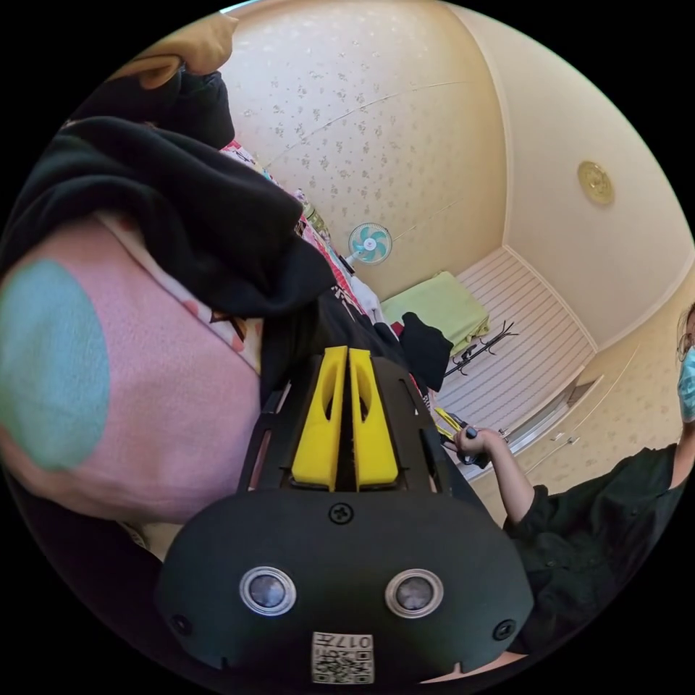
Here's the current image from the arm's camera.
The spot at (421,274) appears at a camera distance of 2.48 m.
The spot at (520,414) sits 1.88 m from the camera.
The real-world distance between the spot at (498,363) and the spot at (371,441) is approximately 2.81 m.
